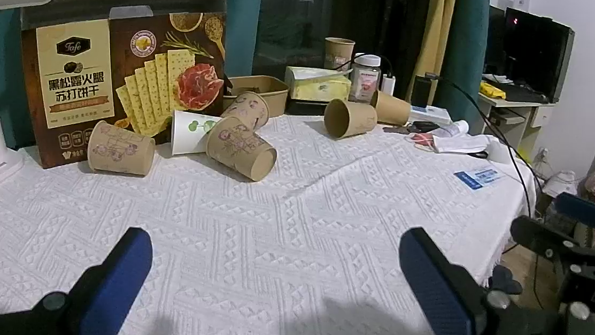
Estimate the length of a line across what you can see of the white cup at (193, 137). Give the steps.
Real span: about 6.0 cm
Edge pixels: (191, 153), (197, 114)
Apparent span = sqrt((197 - 191)^2 + (153 - 114)^2) = 39 px
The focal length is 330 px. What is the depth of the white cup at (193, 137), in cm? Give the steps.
Depth = focal length * real span / apparent span = 330 * 6.0 / 39 = 50.8 cm
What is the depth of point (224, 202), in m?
0.409
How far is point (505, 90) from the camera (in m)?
1.236
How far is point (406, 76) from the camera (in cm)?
116.8
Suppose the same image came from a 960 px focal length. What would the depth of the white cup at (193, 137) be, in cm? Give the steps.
Depth = focal length * real span / apparent span = 960 * 6.0 / 39 = 147.7 cm
